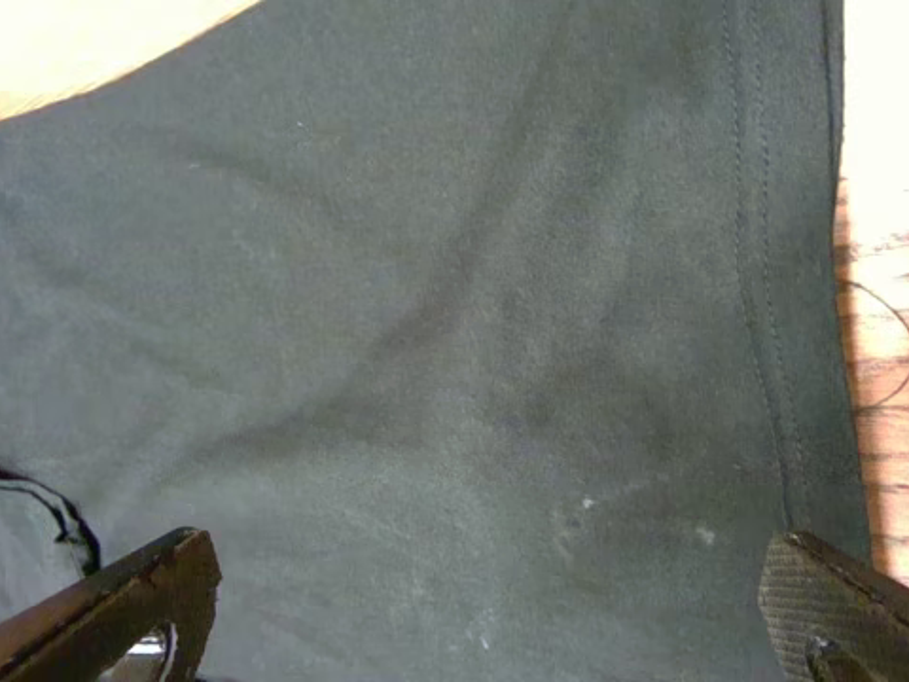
fingertips → the garment @ (374, 290): 13.4 cm
